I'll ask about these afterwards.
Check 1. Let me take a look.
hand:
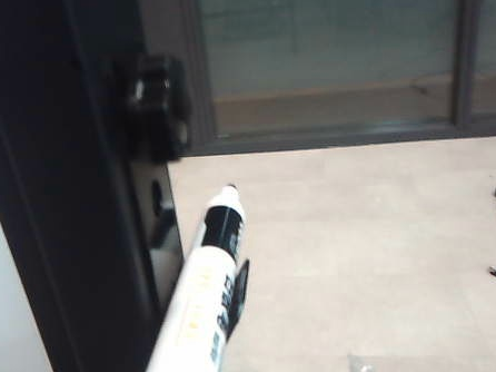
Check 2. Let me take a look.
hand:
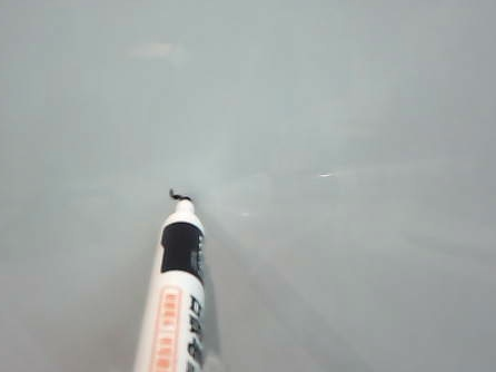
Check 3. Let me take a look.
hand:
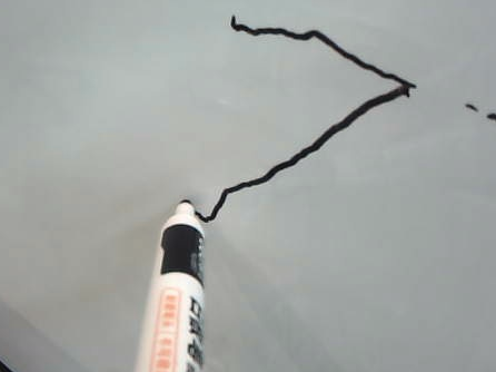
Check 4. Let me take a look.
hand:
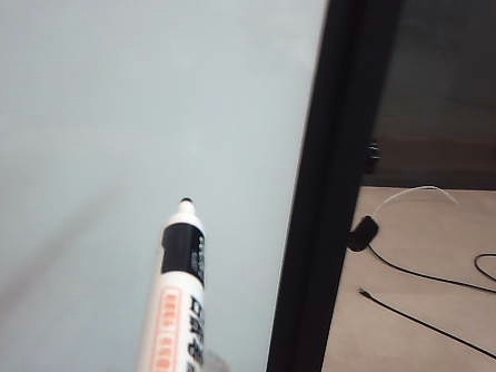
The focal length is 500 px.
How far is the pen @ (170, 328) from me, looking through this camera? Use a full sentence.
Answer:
Relative to the camera, the pen @ (170, 328) sits at a depth of 0.4 feet.
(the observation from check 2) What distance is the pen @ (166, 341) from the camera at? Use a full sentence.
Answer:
The estimated depth of the pen @ (166, 341) from the camera is 0.3 feet.
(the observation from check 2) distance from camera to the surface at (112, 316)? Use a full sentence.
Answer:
The camera is separated from the surface at (112, 316) by 0.8 feet.
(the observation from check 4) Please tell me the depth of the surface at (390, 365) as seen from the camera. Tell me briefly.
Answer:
The surface at (390, 365) sits 4.7 feet from the camera.
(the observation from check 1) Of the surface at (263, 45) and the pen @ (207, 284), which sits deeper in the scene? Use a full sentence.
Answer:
Given the surface at (263, 45) and the pen @ (207, 284), the farther one from the lens is the surface at (263, 45).
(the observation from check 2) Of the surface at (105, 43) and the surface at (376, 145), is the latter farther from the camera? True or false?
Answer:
false
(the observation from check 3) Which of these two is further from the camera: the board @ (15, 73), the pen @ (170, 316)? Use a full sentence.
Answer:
Of the board @ (15, 73) and the pen @ (170, 316), the more remote from the camera is the board.
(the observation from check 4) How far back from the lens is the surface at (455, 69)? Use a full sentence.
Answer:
The distance between the lens and the surface at (455, 69) is 8.1 feet.
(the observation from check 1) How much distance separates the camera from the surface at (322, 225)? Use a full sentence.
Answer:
The surface at (322, 225) lies at roughly 5.6 feet from the camera.
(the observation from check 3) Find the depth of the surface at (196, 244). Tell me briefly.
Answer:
The surface at (196, 244) is at a depth of 0.5 feet.
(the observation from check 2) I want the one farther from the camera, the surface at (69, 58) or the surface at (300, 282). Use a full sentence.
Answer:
Of the surface at (69, 58) and the surface at (300, 282), the more distant from the viewpoint is the surface at (69, 58).
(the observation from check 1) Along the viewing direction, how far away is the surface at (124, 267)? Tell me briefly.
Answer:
The depth at the surface at (124, 267) is 0.3 feet.
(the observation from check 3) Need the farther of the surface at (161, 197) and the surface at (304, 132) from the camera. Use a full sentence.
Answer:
In terms of distance to the camera, between the surface at (161, 197) and the surface at (304, 132) the larger belongs to the surface at (161, 197).
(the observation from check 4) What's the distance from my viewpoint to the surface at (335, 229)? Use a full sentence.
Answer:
The range from the camera to the surface at (335, 229) is 1.0 feet.
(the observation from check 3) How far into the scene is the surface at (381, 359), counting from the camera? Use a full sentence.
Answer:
The estimated depth of the surface at (381, 359) from the camera is 0.5 feet.
